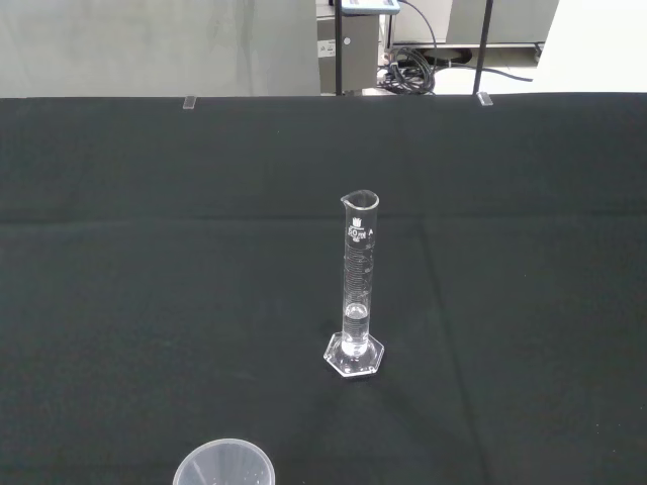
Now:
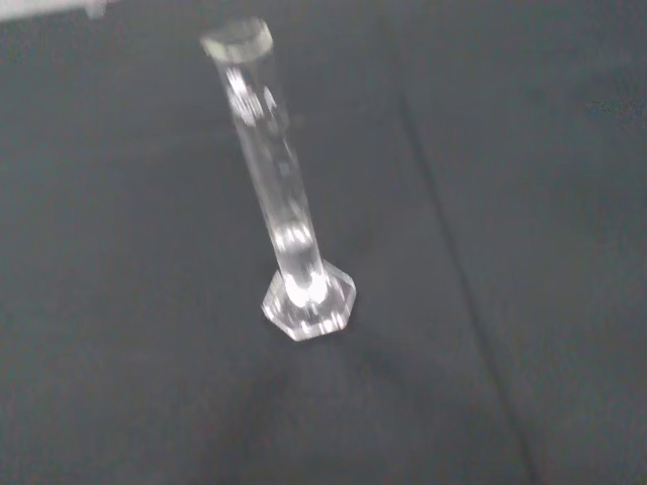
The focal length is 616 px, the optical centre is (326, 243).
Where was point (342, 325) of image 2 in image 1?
[373, 371]
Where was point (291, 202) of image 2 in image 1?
[363, 288]
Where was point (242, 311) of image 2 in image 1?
[307, 352]
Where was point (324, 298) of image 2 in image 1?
[363, 352]
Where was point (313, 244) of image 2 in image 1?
[367, 315]
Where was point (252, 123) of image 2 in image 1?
[357, 241]
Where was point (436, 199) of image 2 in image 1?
[441, 298]
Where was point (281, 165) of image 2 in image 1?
[365, 267]
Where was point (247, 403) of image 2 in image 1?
[310, 411]
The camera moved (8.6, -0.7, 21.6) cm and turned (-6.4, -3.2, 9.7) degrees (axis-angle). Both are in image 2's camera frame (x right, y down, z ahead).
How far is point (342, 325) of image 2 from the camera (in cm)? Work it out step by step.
Same point in image 1: (373, 371)
Lens distortion: small
Corrected for the turn = (373, 371) rotated by (6.4, 3.2, -9.7) degrees = (422, 289)
Parallax in x = 422 - 342 = 80 px
Pixels from centre = 422 - 326 = 96 px
Depth = (focal length * move right - pixels from centre * move ahead) / parallax = (616 * 8.6 - 96 * 21.6) / 80 = (5297.6 - 2073.6) / 80 = 3224 / 80 = 40.3 cm
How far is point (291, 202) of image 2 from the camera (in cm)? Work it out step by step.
Same point in image 1: (363, 288)
Lens distortion: small
Corrected for the turn = (363, 288) rotated by (6.4, 3.2, -9.7) degrees = (399, 210)
Parallax in x = 399 - 291 = 108 px
Pixels from centre = 399 - 326 = 73 px
Depth = (focal length * move right - pixels from centre * move ahead) / parallax = (616 * 8.6 - 73 * 21.6) / 108 = (5297.6 - 1576.8) / 108 = 3720.8 / 108 = 34.5 cm
